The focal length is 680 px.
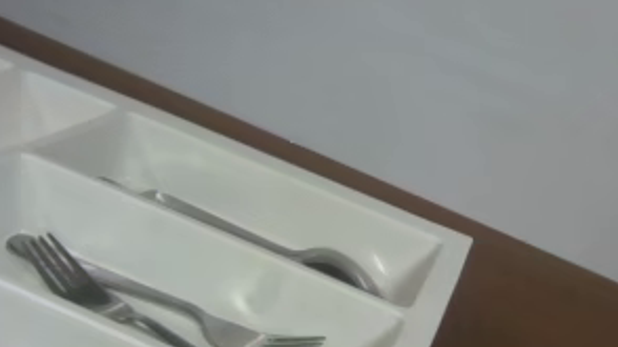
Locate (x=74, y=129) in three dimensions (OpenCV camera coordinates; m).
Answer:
(-0.148, -0.027, 0.473)

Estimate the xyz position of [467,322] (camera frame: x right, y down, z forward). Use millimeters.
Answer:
(112, 105, 465)

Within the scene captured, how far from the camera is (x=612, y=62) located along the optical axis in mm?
547

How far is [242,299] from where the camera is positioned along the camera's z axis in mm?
396

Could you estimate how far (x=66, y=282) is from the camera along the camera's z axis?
392 millimetres

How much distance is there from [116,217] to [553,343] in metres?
0.305

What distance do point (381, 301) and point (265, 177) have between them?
0.150m

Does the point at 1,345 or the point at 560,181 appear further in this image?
the point at 560,181

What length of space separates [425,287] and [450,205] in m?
0.252

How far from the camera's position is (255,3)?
26.02 inches

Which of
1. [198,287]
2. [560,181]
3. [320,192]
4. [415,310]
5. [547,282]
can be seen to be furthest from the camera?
[560,181]

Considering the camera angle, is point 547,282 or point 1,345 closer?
point 1,345

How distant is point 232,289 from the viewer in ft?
1.303

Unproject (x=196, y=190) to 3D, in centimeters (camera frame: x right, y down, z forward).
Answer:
(-7.8, 1.3, 50.5)

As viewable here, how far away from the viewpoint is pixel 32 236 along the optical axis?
42.0 cm

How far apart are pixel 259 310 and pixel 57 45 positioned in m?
0.464

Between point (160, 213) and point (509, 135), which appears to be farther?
point (509, 135)

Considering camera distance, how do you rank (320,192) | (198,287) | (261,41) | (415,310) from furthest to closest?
(261,41) → (320,192) → (198,287) → (415,310)

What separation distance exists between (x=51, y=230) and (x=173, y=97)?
0.978 feet

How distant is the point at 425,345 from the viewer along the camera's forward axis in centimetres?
34.3

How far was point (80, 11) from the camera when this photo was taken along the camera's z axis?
737mm

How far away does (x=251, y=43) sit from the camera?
673mm

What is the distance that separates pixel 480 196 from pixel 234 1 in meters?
0.290
